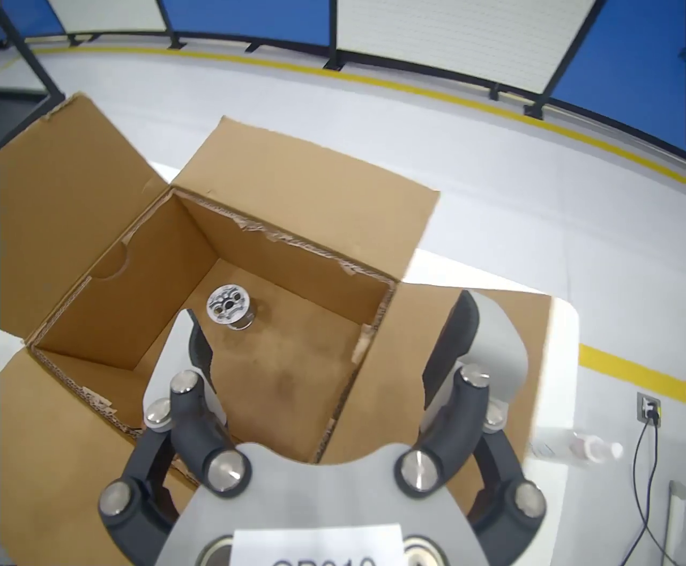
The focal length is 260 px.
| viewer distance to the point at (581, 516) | 75.4 centimetres |
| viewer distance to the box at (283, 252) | 32.4 centimetres |
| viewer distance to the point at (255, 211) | 29.6 centimetres |
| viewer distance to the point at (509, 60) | 155.4 centimetres |
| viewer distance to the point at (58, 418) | 20.3 centimetres |
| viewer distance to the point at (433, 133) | 162.8 centimetres |
